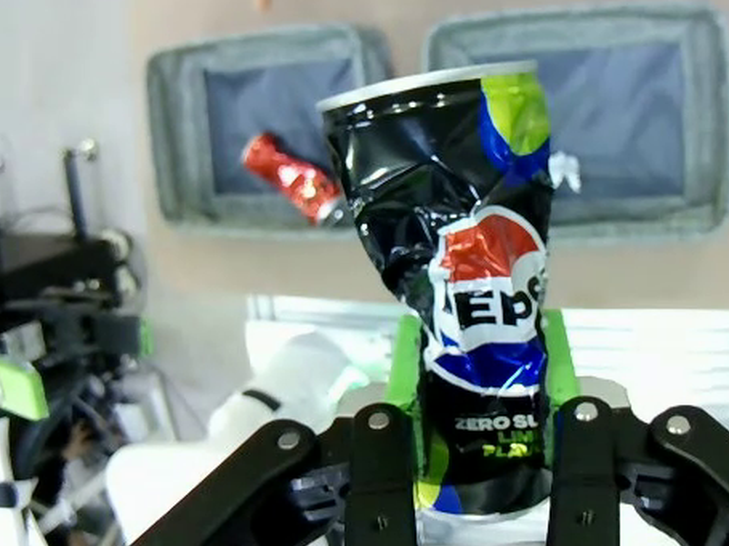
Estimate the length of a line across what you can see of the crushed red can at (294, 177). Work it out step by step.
Real span ≈ 13.1 cm
Endpoints: (251, 141), (338, 215)
Span in the image = √((338 - 251)² + (215 - 141)²) = 114 px
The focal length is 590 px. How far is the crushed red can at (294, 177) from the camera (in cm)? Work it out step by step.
Depth = focal length × real span / span in the image = 590 × 13.1 / 114 = 67.8 cm
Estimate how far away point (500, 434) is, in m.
0.12
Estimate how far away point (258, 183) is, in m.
0.70
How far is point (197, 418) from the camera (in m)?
2.02
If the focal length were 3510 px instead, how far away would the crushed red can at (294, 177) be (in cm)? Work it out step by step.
Depth = focal length × real span / span in the image = 3510 × 13.1 / 114 = 403.3 cm
